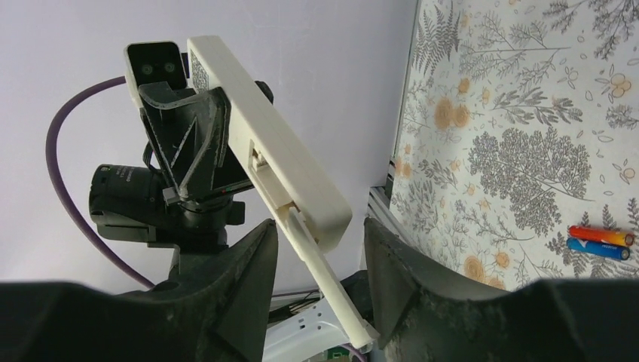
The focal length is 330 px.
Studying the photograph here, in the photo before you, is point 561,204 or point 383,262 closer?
point 383,262

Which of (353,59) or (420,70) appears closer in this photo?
(420,70)

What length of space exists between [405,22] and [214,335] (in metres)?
0.641

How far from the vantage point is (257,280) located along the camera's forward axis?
0.103 meters

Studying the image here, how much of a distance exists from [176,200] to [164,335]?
18.7cm

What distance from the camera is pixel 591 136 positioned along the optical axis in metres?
0.268

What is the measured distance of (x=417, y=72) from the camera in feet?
1.741

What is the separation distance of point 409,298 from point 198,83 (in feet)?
0.608

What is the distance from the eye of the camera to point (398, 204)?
0.629m

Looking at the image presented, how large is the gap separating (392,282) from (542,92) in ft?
1.032

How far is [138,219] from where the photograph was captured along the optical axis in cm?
29.0

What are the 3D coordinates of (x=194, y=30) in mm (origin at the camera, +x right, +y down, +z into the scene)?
(-216, -259, 543)

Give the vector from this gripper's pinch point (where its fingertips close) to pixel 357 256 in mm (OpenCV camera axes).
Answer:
(92, 170, 705)

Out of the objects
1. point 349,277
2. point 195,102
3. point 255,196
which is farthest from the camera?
point 255,196

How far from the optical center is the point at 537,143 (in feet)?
1.044

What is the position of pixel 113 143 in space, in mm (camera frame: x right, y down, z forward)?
(-384, -75, 593)

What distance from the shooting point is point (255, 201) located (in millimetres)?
705

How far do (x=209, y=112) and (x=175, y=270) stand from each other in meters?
0.208

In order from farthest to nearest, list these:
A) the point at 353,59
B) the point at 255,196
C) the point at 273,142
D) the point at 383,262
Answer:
the point at 255,196, the point at 353,59, the point at 273,142, the point at 383,262

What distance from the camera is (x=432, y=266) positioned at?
0.290ft

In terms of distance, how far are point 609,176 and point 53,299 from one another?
339 mm

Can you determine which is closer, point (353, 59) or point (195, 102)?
point (195, 102)

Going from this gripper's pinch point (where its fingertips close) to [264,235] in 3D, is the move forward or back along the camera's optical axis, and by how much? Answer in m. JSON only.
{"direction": "back", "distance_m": 0.032}

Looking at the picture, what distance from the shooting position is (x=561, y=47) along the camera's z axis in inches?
11.35

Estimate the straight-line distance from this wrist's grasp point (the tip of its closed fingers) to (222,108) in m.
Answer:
0.080

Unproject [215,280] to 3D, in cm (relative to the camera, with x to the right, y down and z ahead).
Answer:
(-2.5, 2.3, 7.7)

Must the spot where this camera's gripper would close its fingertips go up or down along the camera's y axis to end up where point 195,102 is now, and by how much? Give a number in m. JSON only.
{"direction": "up", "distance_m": 0.065}
